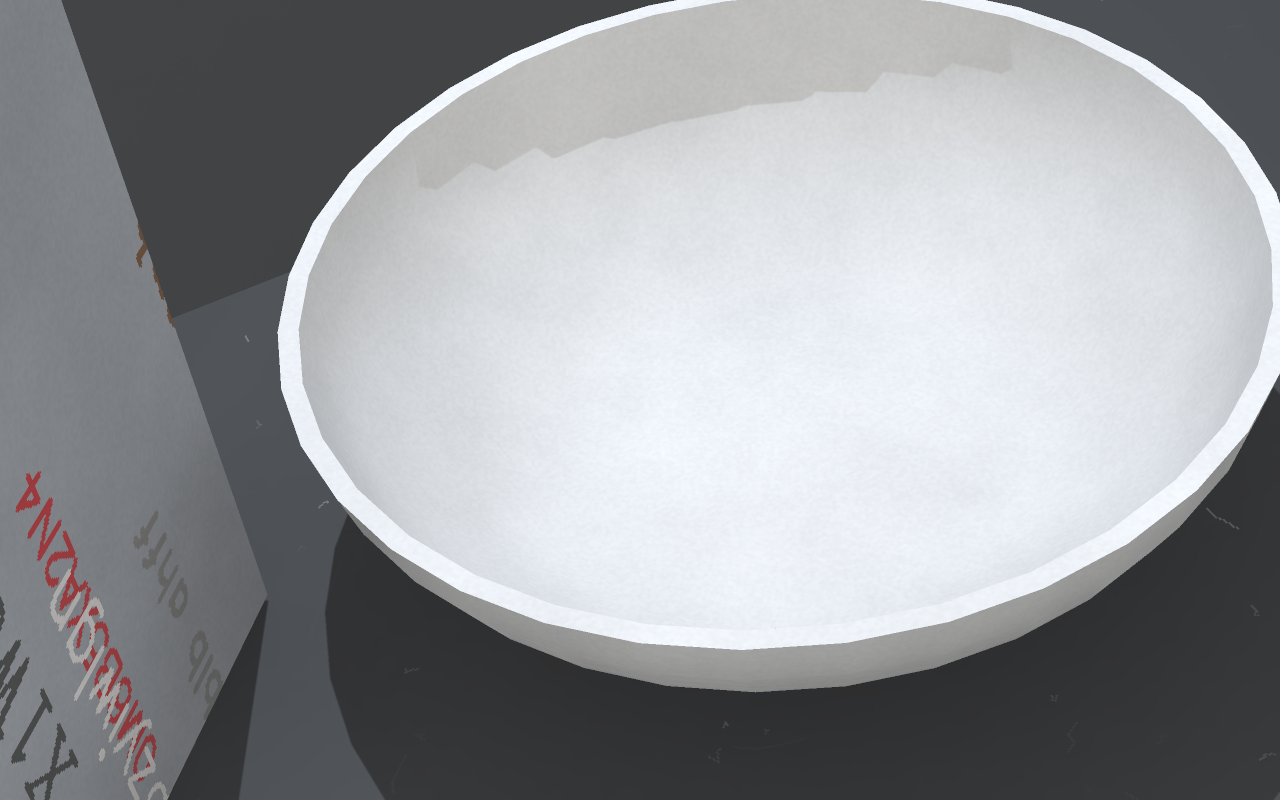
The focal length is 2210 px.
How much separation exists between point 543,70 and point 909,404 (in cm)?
8.1

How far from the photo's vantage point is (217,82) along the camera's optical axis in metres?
0.728

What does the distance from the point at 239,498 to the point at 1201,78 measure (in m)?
0.184

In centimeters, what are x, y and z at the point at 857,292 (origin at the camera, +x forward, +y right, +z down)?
(35.5, 3.5, -1.7)

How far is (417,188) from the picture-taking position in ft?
1.135

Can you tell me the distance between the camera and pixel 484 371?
0.343 metres

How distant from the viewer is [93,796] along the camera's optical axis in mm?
280

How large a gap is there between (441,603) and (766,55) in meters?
0.108

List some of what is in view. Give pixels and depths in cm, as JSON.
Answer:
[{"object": "bowl", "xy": [786, 334], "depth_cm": 35.0}]

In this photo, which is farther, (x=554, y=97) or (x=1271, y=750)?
(x=554, y=97)

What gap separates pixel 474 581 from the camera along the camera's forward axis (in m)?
0.273

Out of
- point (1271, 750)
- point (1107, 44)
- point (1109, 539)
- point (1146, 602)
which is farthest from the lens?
point (1107, 44)

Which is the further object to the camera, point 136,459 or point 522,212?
point 522,212

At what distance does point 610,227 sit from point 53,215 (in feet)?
0.397

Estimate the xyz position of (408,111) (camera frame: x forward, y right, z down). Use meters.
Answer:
(0.769, -0.080, -0.100)

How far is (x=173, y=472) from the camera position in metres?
0.294

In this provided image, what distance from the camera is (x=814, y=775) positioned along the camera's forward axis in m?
0.292

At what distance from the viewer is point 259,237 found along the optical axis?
77.1 cm
